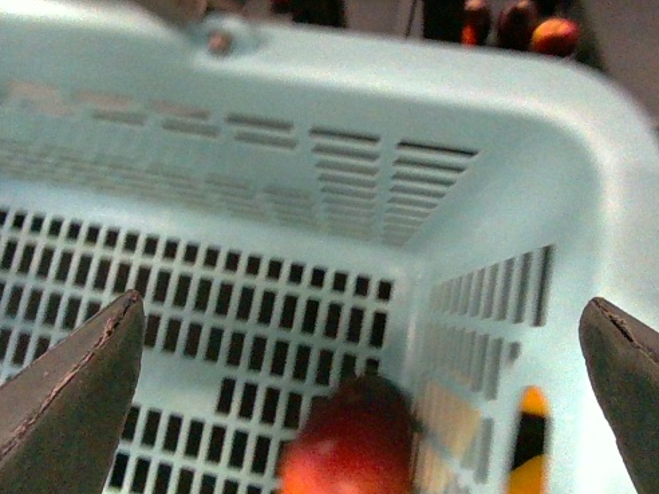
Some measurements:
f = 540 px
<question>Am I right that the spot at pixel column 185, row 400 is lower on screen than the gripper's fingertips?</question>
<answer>yes</answer>
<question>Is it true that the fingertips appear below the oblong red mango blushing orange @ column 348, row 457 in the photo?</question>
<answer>no</answer>
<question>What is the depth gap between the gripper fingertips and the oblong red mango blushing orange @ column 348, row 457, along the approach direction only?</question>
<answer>0.088 m</answer>
